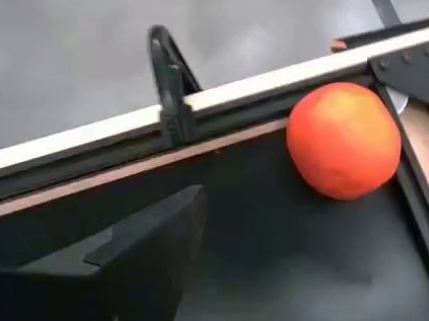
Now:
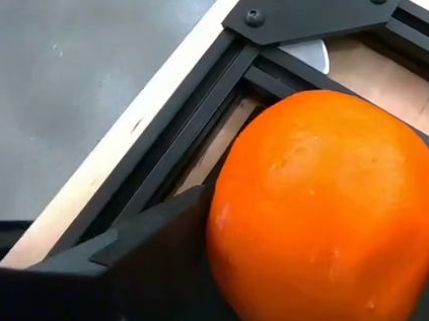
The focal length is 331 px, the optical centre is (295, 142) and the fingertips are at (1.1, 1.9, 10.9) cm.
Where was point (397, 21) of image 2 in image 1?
out of view
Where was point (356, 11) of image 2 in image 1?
out of view
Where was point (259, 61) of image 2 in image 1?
[371, 86]
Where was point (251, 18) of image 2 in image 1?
[382, 65]
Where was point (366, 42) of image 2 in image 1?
out of view
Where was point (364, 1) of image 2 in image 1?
out of view
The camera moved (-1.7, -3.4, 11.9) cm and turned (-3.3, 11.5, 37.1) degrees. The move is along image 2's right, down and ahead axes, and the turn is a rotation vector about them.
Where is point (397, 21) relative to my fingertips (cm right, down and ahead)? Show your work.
In image 1: out of view, so can't triangulate
Estimated depth ≈ 15.5 cm
Right of the camera = (x − centre x) × depth ÷ focal length = (397 − 295) × 15.5 ÷ 331 = 4.8 cm
Down from the camera = (y − centre y) × depth ÷ focal length = (21 − 142) × 15.5 ÷ 331 = -5.7 cm
Offset = (right, down, depth) − fingertips = (4.8, -5.7, 15.5) − (1.1, 1.9, 10.9) = (3.7, -7.6, 4.6) cm
Between the fingers? no
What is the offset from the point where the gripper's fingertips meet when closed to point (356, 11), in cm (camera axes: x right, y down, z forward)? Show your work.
In image 1: out of view, so can't triangulate
Estimated depth ≈ 15.3 cm
Right of the camera = (x − centre x) × depth ÷ focal length = (356 − 295) × 15.3 ÷ 331 = 2.8 cm
Down from the camera = (y − centre y) × depth ÷ focal length = (11 − 142) × 15.3 ÷ 331 = -6.1 cm
Offset = (right, down, depth) − fingertips = (2.8, -6.1, 15.3) − (1.1, 1.9, 10.9) = (1.7, -8.0, 4.4) cm
Between the fingers? no
